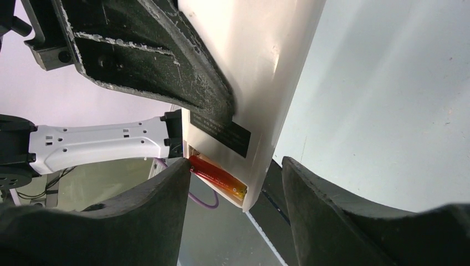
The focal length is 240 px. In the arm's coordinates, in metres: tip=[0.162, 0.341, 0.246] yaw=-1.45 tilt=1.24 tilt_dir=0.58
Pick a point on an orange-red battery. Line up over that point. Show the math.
Orange-red battery: at (204, 170)
Where the gripper would land: (236, 161)
Offset right in the image ≈ -0.010 m
Offset up in the image ≈ -0.006 m
Image right, in the arm's axes = (cos(yaw), sin(yaw)) = (cos(-1.45), sin(-1.45)) = (0.121, -0.993)
Image up, in the arm's axes = (-sin(yaw), cos(yaw)) = (0.993, 0.121)
Move = offset right × image right + offset up × image up = -0.010 × (0.121, -0.993) + (-0.006) × (0.993, 0.121) = (-0.007, 0.009) m
Target = tip + move = (0.162, 0.341) + (-0.007, 0.009) = (0.155, 0.350) m
Length of the move = √((-0.007)² + 0.009²) = 0.011 m
Lined up before moving (within 0.02 m)? 0.011 < 0.02, so yes
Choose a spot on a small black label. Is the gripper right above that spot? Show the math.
Small black label: at (232, 135)
Where the gripper would land: (236, 161)
Offset right in the image ≈ 0.034 m
Offset up in the image ≈ 0.010 m
Image right, in the arm's axes = (cos(yaw), sin(yaw)) = (cos(-1.45), sin(-1.45)) = (0.121, -0.993)
Image up, in the arm's axes = (-sin(yaw), cos(yaw)) = (0.993, 0.121)
Move = offset right × image right + offset up × image up = 0.034 × (0.121, -0.993) + 0.010 × (0.993, 0.121) = (0.014, -0.033) m
Target = tip + move = (0.162, 0.341) + (0.014, -0.033) = (0.176, 0.308) m
Length of the move = √(0.014² + (-0.033)²) = 0.036 m
Lined up (within 0.02 m)? 0.036 ≥ 0.02, so no
